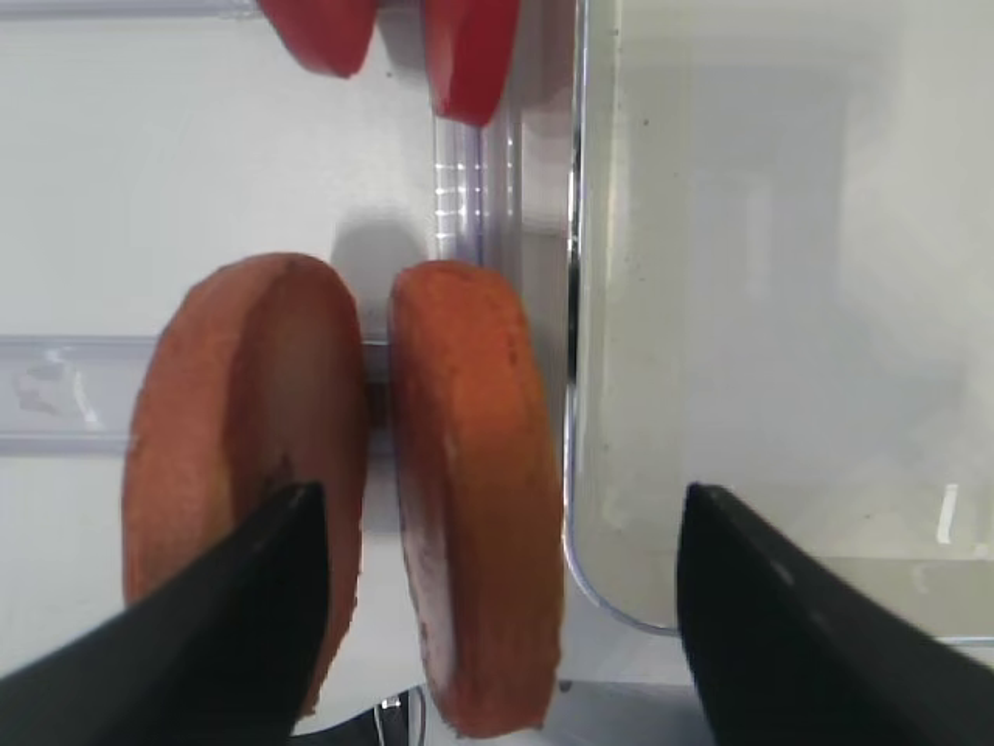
1. In which direction and by how much should the end effector translate sideways to align with the white tray at x=584, y=389 in cm? Tell me briefly.
2.3 centimetres to the right.
2. If the gripper moves 20 centimetres in the direction it points, is it still short of the white tray at x=584, y=389, or not?
no
